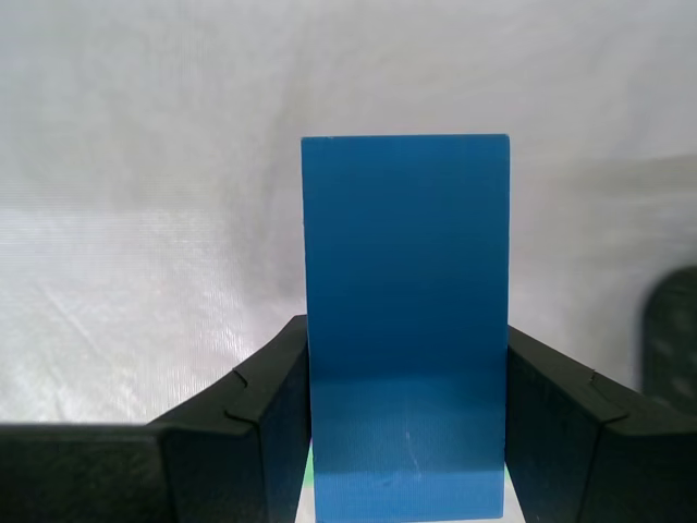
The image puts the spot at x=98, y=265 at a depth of 168 mm.
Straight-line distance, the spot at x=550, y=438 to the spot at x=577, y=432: 8 mm.
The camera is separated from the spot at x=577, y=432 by 63 mm.
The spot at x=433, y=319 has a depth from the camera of 82 mm.
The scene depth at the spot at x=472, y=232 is 80 mm.
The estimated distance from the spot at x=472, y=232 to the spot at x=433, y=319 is 18 mm.
